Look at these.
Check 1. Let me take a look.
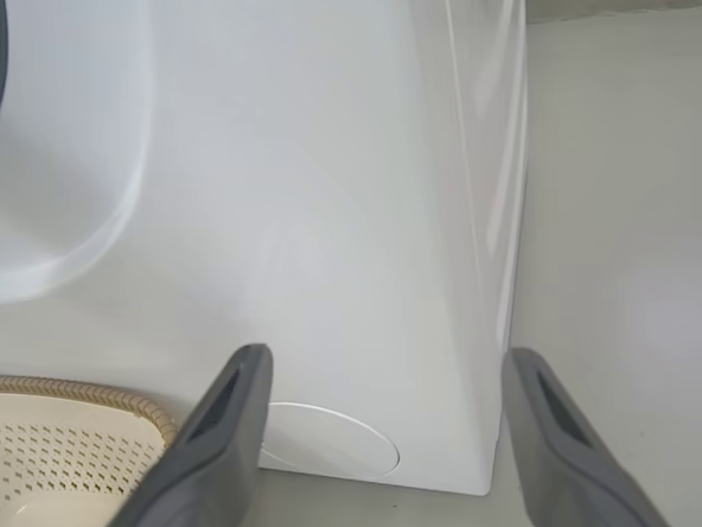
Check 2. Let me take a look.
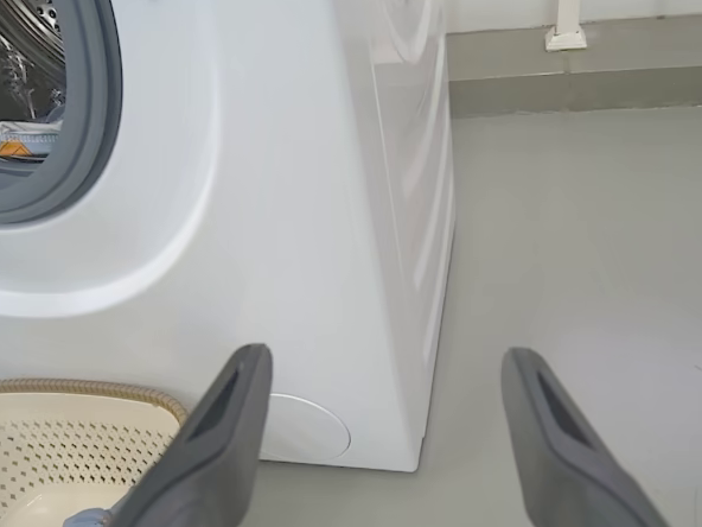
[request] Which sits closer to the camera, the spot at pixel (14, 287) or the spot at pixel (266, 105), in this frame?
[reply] the spot at pixel (266, 105)
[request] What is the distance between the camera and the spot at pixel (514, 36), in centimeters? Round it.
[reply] 116 centimetres
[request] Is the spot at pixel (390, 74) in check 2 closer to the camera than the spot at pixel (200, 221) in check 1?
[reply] no
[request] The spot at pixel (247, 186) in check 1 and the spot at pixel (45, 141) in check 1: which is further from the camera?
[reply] the spot at pixel (45, 141) in check 1
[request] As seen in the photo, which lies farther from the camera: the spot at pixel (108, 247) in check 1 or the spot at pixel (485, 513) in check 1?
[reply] the spot at pixel (485, 513) in check 1
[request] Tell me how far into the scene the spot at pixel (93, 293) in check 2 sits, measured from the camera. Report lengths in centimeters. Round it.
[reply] 45 centimetres
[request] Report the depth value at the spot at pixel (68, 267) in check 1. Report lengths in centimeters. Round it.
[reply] 30 centimetres
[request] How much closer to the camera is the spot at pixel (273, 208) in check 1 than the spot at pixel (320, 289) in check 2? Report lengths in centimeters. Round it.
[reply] 16 centimetres
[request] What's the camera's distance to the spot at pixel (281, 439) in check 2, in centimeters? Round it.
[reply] 52 centimetres
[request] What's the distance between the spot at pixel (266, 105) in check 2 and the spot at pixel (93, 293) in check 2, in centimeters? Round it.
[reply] 24 centimetres
